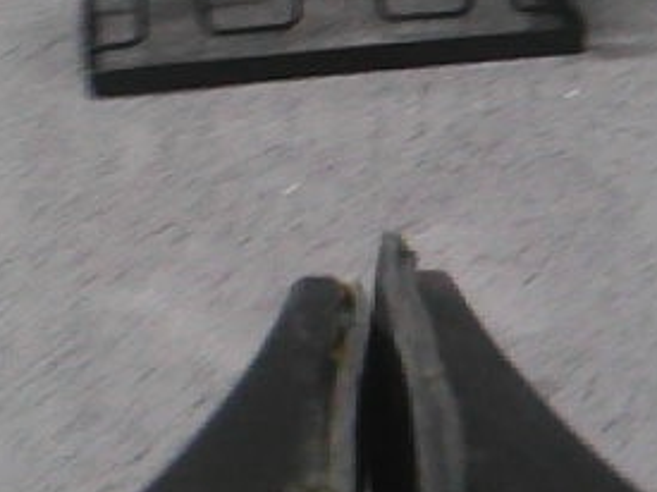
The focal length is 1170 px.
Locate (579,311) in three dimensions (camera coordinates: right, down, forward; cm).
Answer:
(8.4, 2.2, 39.8)

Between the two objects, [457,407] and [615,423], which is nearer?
[457,407]

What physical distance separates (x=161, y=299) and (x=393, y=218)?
0.091m

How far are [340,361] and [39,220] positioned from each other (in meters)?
0.359

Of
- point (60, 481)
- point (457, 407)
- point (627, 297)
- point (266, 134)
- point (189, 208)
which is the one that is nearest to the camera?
point (457, 407)

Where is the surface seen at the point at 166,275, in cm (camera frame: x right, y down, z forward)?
(-5.7, 1.0, 41.7)

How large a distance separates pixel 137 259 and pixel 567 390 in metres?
0.157

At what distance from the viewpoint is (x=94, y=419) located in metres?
0.367

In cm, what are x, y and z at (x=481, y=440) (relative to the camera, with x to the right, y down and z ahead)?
(1.1, 1.4, 8.6)

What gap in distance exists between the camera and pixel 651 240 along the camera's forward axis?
427 mm

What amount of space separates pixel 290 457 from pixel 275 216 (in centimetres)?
35.9

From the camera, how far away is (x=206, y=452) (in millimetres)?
85

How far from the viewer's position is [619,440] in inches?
14.00

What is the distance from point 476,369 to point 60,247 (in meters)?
0.350

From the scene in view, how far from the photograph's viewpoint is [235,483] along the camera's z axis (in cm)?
8.1

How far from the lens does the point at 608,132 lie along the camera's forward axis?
481 mm

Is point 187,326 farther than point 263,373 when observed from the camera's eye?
Yes

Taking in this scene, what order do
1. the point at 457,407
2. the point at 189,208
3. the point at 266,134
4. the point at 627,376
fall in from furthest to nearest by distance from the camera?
1. the point at 266,134
2. the point at 189,208
3. the point at 627,376
4. the point at 457,407

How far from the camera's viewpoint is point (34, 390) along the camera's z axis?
1.233 feet

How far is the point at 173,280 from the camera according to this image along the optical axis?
416 millimetres

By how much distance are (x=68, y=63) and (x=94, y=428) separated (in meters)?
0.224

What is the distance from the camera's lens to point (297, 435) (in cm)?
8.8
